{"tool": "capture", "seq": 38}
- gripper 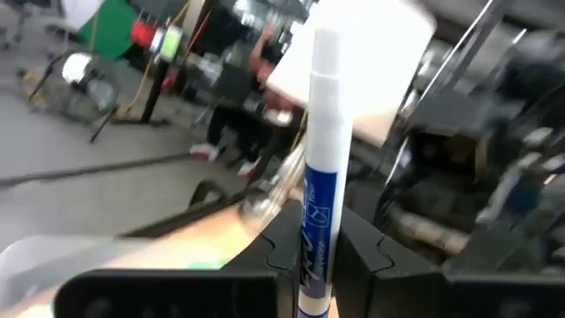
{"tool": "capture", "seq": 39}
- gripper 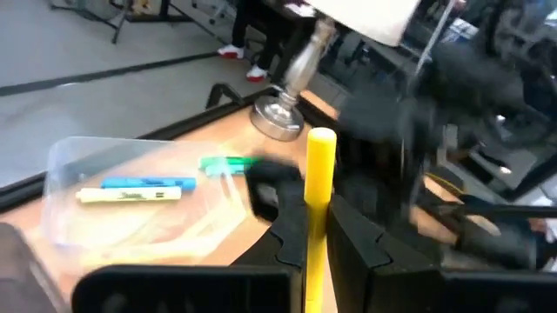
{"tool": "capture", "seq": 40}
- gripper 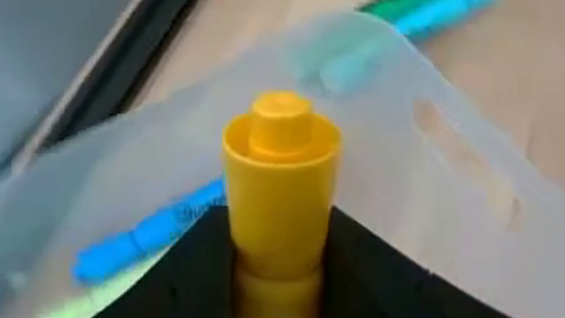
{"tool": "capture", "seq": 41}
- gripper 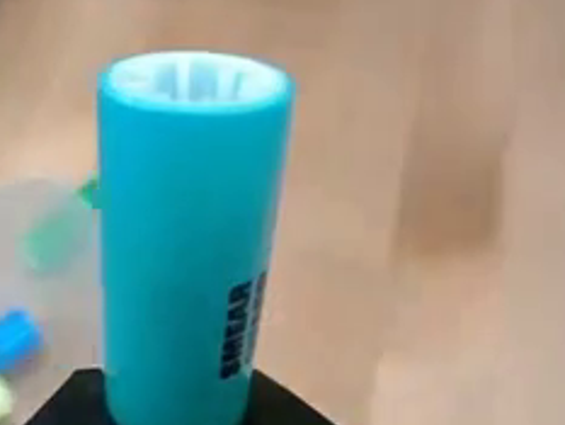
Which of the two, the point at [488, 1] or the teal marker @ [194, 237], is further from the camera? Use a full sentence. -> Of the two, the point at [488, 1] and the teal marker @ [194, 237], the farther is the point at [488, 1].
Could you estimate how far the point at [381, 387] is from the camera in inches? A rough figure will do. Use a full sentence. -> The camera's distance to the point at [381, 387] comes out to 13 inches.
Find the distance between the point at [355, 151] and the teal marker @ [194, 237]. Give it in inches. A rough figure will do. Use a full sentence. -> Taking depth into account, the point at [355, 151] and the teal marker @ [194, 237] are 14 inches apart.
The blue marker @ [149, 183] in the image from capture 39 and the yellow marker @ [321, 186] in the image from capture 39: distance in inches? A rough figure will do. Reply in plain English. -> Straight-line distance, the blue marker @ [149, 183] in the image from capture 39 to the yellow marker @ [321, 186] in the image from capture 39: 14 inches.
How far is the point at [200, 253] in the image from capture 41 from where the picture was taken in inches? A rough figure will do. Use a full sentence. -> The range from the camera to the point at [200, 253] in the image from capture 41 is 3 inches.
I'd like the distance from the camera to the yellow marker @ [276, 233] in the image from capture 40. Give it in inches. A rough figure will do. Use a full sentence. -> The yellow marker @ [276, 233] in the image from capture 40 has a depth from the camera of 3 inches.
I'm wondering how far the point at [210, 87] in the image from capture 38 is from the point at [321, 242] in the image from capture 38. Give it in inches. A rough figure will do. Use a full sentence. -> The point at [321, 242] in the image from capture 38 and the point at [210, 87] in the image from capture 38 are 101 inches apart.
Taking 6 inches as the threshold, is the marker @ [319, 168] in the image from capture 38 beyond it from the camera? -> no
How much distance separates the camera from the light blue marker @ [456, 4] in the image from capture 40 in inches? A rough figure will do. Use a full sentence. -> The camera sees the light blue marker @ [456, 4] in the image from capture 40 at a depth of 12 inches.
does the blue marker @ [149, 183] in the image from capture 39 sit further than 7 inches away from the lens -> yes
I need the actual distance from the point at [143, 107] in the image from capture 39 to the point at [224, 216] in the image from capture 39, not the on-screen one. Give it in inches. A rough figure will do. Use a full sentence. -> The straight-line distance between the point at [143, 107] in the image from capture 39 and the point at [224, 216] in the image from capture 39 is 67 inches.
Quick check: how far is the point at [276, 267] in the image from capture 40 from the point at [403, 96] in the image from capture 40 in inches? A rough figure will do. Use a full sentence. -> Measured in 3D, the distance from the point at [276, 267] in the image from capture 40 to the point at [403, 96] in the image from capture 40 is 9 inches.
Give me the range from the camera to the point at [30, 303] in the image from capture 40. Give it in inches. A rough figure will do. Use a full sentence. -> The depth at the point at [30, 303] in the image from capture 40 is 9 inches.
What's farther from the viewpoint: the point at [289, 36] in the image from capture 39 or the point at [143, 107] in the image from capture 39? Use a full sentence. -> For the point at [289, 36] in the image from capture 39 versus the point at [143, 107] in the image from capture 39, the deeper object is the point at [289, 36] in the image from capture 39.
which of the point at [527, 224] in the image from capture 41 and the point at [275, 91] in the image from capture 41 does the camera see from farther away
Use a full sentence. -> Checking the point at [527, 224] in the image from capture 41 against the point at [275, 91] in the image from capture 41, the farther from the camera turns out to be the point at [527, 224] in the image from capture 41.
